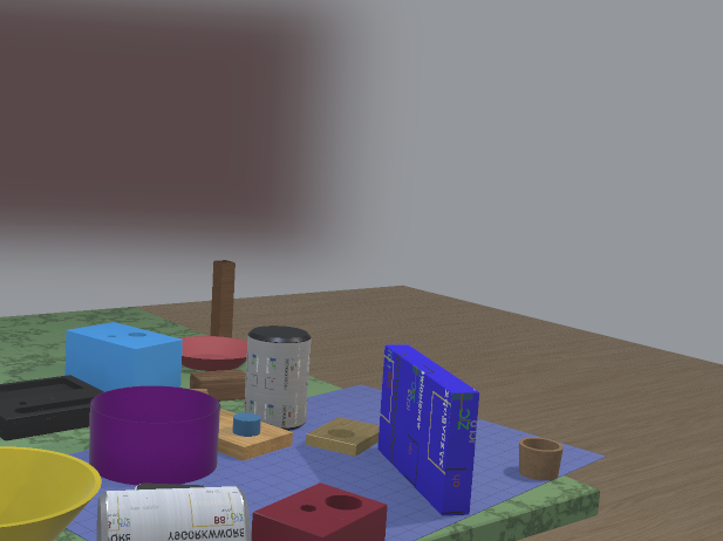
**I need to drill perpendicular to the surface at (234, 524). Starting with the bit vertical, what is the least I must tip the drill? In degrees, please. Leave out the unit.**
54

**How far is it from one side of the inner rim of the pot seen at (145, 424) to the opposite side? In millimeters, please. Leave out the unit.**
129

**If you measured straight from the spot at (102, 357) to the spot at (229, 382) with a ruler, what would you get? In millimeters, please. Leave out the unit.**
163

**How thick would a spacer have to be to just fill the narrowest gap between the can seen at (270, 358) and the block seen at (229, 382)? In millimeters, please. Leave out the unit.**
63

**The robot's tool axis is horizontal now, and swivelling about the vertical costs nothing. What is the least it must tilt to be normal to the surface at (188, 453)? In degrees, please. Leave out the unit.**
1

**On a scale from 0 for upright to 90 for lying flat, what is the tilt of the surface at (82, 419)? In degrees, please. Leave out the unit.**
0

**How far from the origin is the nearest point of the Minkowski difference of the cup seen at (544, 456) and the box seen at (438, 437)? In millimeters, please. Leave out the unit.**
99

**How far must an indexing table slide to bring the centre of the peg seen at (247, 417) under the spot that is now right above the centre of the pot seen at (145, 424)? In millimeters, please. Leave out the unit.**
114

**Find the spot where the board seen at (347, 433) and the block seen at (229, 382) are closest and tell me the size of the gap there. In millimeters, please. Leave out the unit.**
148

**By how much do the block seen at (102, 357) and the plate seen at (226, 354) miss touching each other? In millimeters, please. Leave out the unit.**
63

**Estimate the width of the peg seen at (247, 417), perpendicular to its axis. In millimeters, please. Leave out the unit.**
31

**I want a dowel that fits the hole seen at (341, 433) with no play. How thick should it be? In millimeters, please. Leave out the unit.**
31

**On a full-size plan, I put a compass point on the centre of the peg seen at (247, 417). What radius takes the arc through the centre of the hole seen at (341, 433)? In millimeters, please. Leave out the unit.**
107

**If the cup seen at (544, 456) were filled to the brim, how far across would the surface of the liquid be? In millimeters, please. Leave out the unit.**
38

